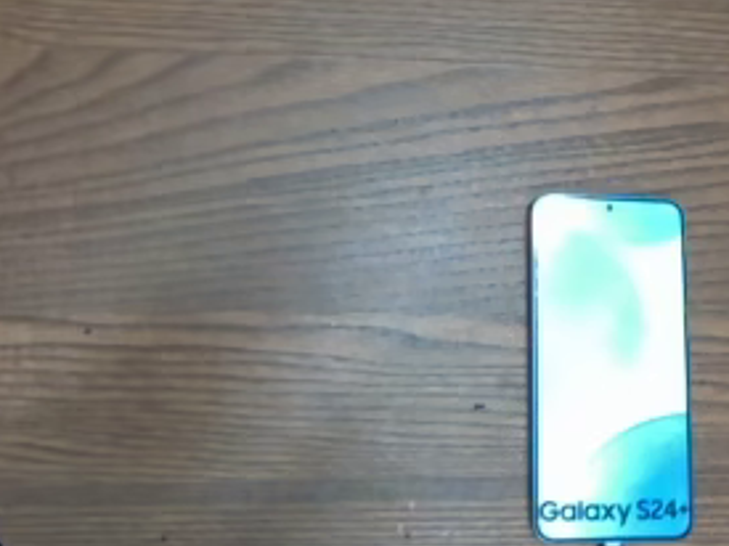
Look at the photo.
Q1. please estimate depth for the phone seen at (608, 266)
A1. Close to 40.8 cm.

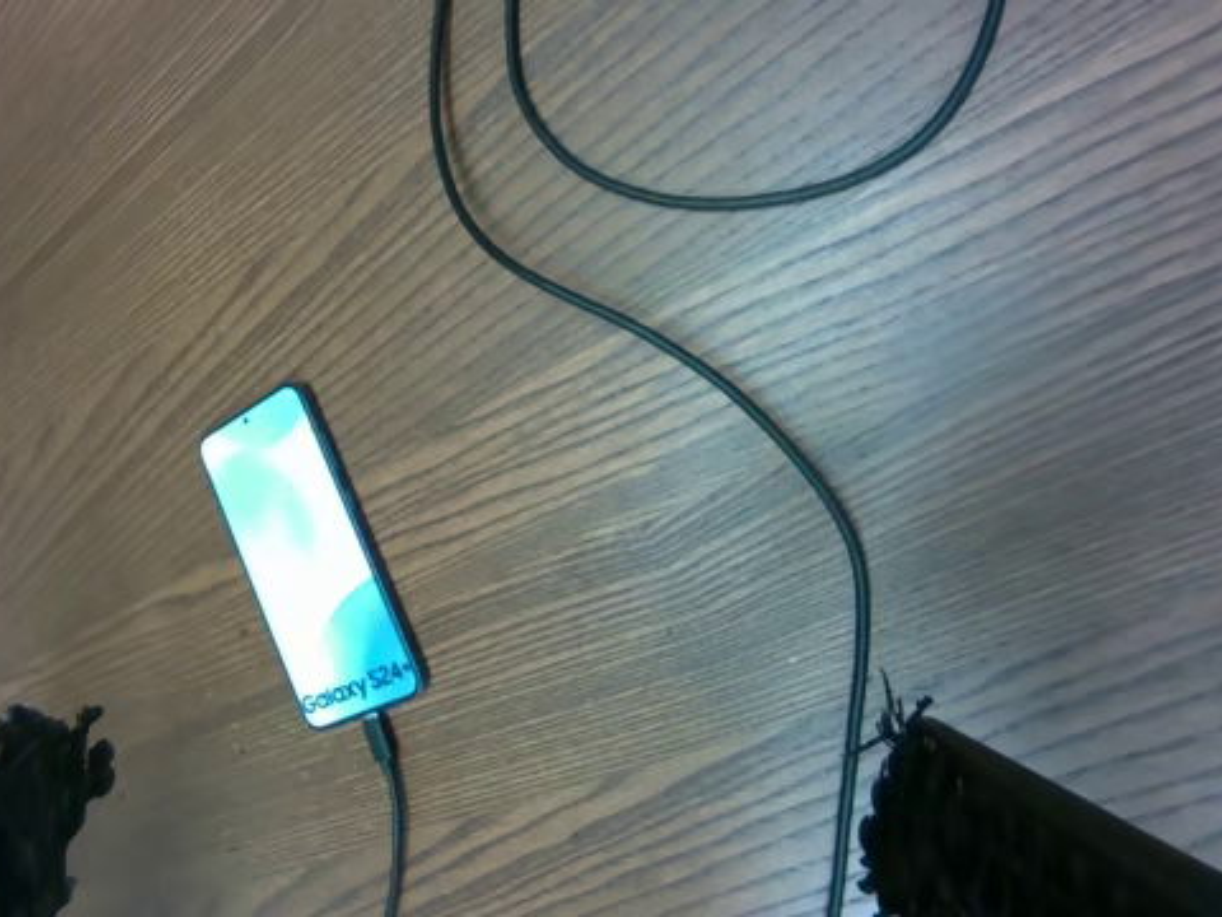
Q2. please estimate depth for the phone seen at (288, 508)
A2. Close to 40.2 cm.

